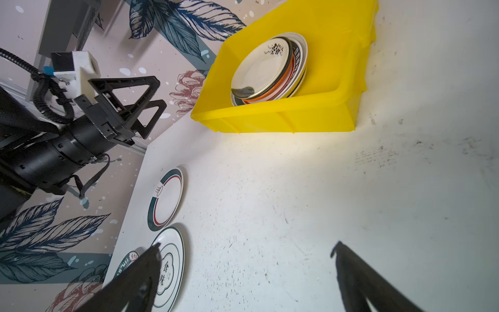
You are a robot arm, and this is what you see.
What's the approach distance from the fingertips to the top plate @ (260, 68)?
37 cm
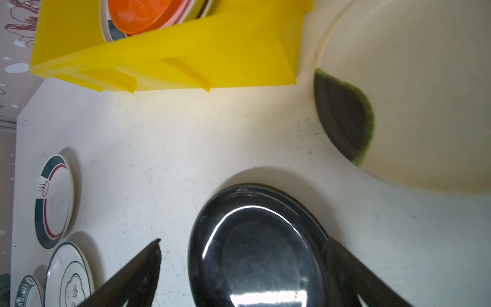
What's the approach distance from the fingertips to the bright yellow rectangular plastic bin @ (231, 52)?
7 cm
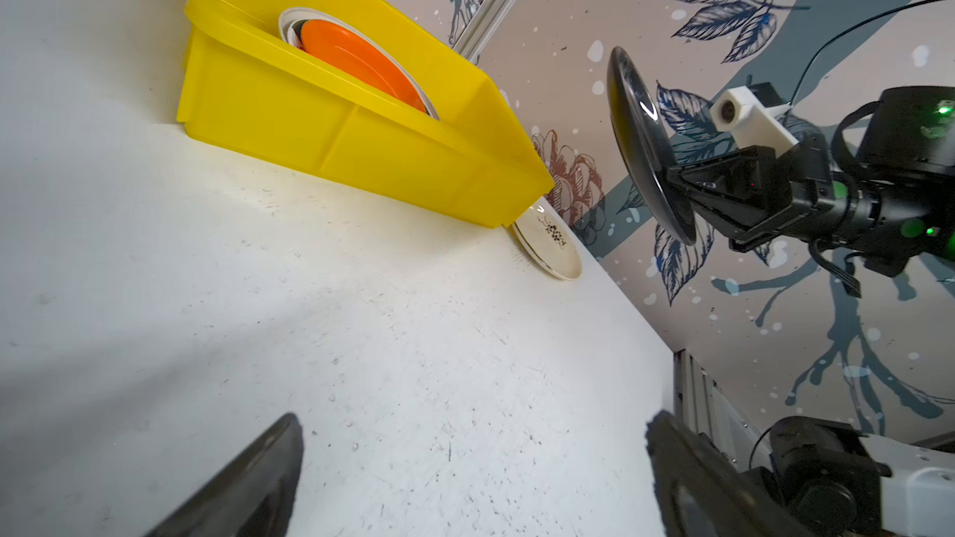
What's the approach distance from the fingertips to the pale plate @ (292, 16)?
35 cm
